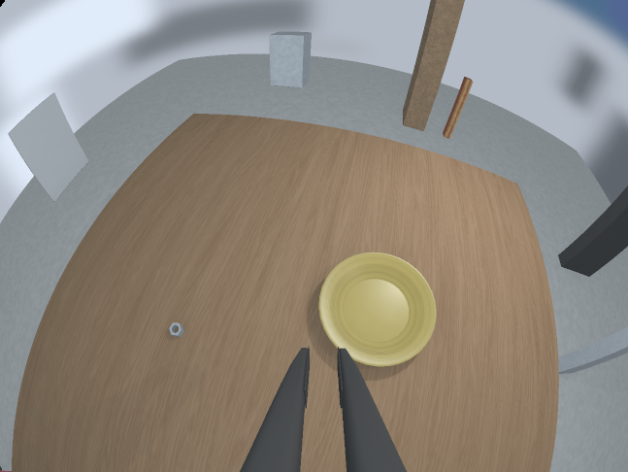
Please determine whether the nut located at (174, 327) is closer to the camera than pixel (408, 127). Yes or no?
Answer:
Yes
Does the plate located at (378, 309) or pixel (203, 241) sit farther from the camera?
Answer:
Pixel (203, 241)
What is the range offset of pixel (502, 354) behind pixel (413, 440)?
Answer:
About 6.2 cm
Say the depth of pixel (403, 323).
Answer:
About 34.1 cm
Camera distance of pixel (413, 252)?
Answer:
About 42.0 cm
